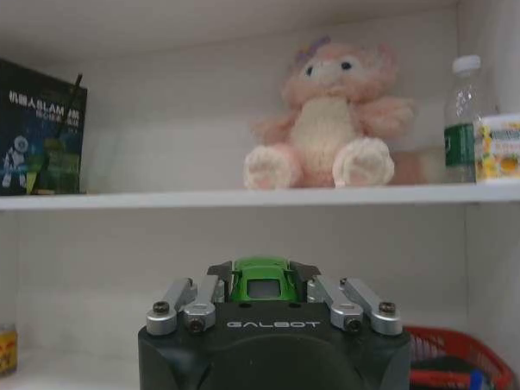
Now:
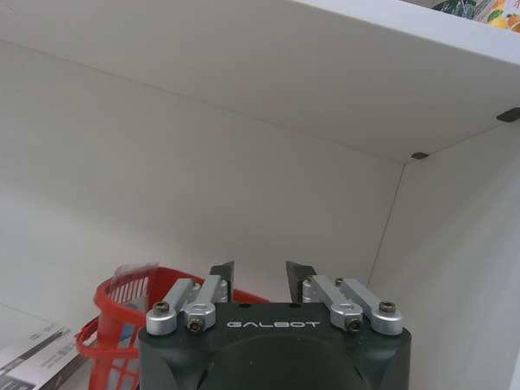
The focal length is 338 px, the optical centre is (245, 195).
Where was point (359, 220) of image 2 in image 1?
[444, 251]
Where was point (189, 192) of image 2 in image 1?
[318, 267]
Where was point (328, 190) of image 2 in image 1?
[414, 237]
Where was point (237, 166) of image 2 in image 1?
[345, 240]
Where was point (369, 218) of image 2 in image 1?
[451, 248]
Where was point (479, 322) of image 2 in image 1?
out of view
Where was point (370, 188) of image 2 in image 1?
[444, 227]
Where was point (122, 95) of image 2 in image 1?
[252, 217]
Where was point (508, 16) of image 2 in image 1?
[494, 156]
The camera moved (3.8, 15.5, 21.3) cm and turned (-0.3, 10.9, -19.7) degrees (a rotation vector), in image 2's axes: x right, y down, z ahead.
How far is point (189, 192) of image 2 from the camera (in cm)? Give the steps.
In image 1: (318, 267)
Lens distortion: small
Corrected for the turn = (318, 267) rotated by (0.3, -10.9, 19.7) degrees = (226, 273)
Disparity in y = 273 − 192 = 81 px
Pixels from centre = 273 − 195 = 78 px
Depth = (focal length × move down − pixels from centre × move ahead) ÷ disparity = (338 × 15.5 − 78 × 21.3) ÷ 81 = (5239 − 1661.4) ÷ 81 = 3577.6 ÷ 81 = 44.2 cm
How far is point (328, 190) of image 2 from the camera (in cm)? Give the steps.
In image 1: (414, 237)
Lens distortion: small
Corrected for the turn = (414, 237) rotated by (0.3, -10.9, 19.7) degrees = (319, 273)
Disparity in y = 273 − 190 = 83 px
Pixels from centre = 273 − 195 = 78 px
Depth = (focal length × move down − pixels from centre × move ahead) ÷ disparity = (338 × 15.5 − 78 × 21.3) ÷ 83 = (5239 − 1661.4) ÷ 83 = 3577.6 ÷ 83 = 43.1 cm
